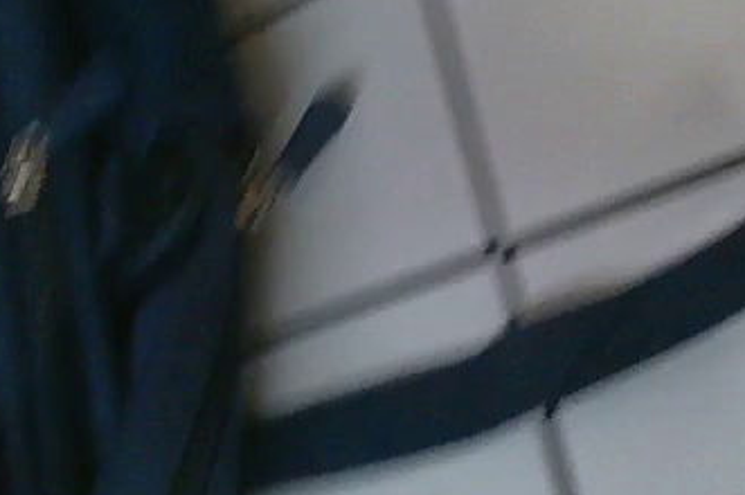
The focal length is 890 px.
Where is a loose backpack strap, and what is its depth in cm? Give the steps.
Position in the image: (539, 349)
Edge pixels: (524, 319), (559, 402)
Span in the image = √((559 − 524)² + (402 − 319)²) = 90 px
True span ≈ 2.2 cm
Distance from the camera = focal length × true span ÷ span in the image = 890 × 2.2 ÷ 90 = 21.8 cm
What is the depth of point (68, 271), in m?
0.23
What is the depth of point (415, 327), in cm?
23.9
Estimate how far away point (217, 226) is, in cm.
22.8
